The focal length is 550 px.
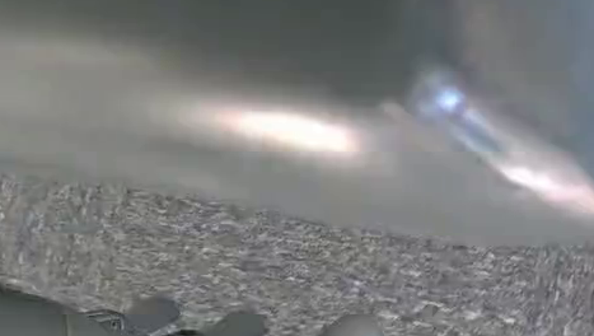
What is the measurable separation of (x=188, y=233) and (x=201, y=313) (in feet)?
0.256

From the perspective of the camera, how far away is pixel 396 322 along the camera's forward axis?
520 millimetres

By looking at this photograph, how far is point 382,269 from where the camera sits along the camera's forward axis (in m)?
0.519

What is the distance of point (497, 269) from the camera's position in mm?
517

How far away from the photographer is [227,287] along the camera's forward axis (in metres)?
0.517

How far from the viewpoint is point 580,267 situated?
20.16 inches

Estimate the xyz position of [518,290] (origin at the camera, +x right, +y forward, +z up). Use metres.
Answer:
(0.198, 0.517, -0.112)

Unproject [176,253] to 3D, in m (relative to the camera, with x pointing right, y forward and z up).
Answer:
(-0.117, 0.520, -0.083)

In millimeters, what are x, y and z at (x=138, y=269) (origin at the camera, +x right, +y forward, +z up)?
(-156, 520, -99)

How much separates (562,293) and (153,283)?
0.375 meters

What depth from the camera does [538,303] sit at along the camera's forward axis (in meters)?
0.515

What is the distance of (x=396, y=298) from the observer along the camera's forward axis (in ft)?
1.702

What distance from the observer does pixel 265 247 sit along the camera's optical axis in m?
0.519

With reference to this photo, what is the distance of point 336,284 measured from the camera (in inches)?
20.38
